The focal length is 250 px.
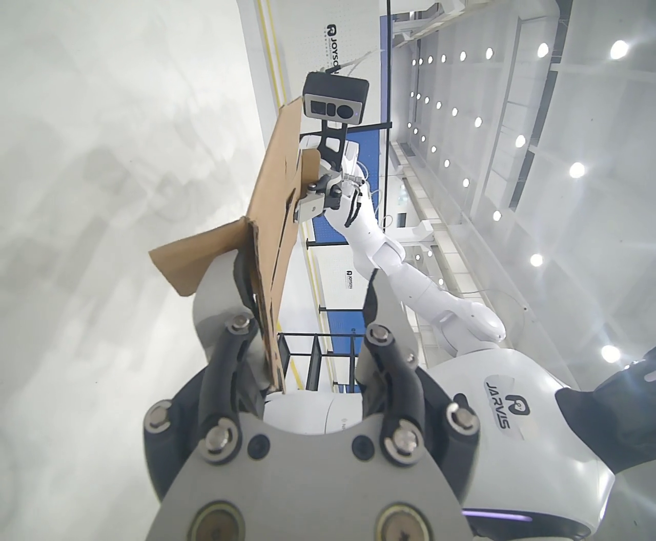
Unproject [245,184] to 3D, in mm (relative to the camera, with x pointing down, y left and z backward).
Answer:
(-186, 141, -504)

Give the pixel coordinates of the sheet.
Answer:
(271,206)

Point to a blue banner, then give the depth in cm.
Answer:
[328,240], 354.6 cm

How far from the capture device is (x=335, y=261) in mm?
3793

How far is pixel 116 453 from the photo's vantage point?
215 mm

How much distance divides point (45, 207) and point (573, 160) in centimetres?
467.7

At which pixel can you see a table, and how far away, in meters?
(77, 206), 0.188 meters

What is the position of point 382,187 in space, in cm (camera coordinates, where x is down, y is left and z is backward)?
(-106.5, -84.2, -298.6)

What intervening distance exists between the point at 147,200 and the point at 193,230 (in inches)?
3.28

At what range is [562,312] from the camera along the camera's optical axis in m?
3.262

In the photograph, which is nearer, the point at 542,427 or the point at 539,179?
the point at 542,427

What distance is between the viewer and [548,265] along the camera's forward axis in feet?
11.380

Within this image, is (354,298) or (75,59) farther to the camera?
(354,298)

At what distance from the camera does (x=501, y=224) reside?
4.419 m

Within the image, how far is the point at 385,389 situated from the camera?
75mm

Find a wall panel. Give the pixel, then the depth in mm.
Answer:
(336,48), 2199 mm

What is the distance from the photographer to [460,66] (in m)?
4.734

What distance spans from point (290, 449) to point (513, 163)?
18.010 feet

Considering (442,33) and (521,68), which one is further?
(442,33)

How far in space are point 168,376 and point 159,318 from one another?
0.075 meters

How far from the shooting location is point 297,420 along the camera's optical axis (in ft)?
1.745
